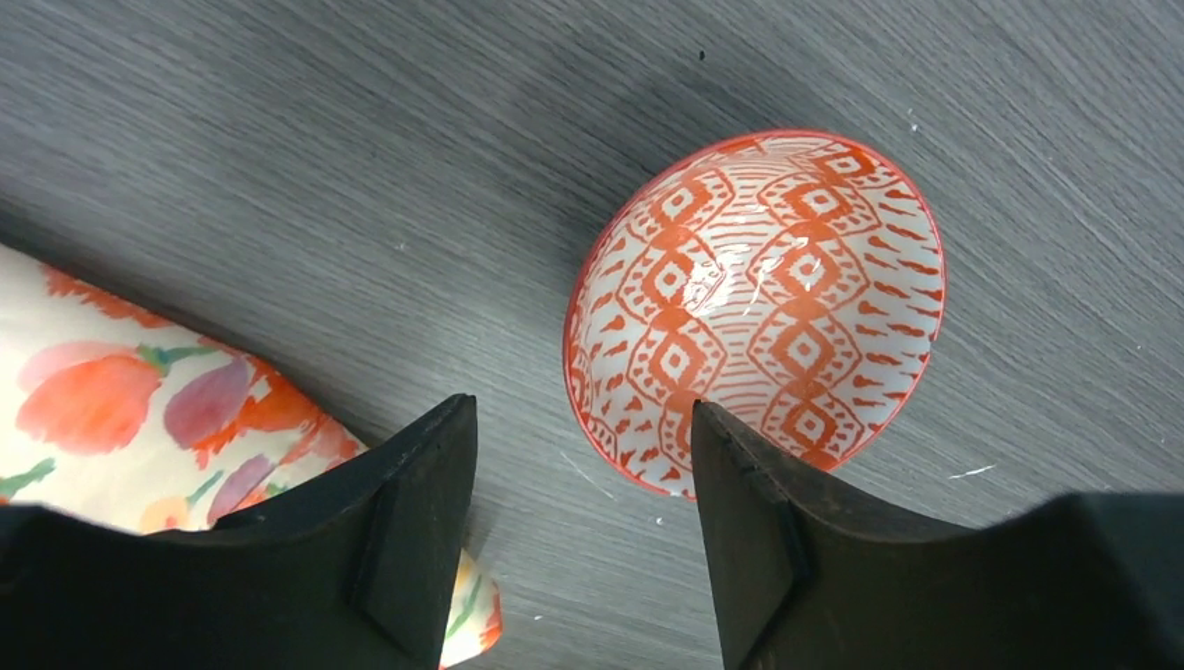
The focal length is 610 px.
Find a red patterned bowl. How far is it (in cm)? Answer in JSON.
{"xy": [758, 299], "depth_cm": 19.5}
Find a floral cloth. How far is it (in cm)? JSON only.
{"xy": [141, 408], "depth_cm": 16.8}
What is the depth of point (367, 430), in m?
0.222
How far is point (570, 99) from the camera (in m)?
0.191
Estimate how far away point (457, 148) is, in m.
0.190
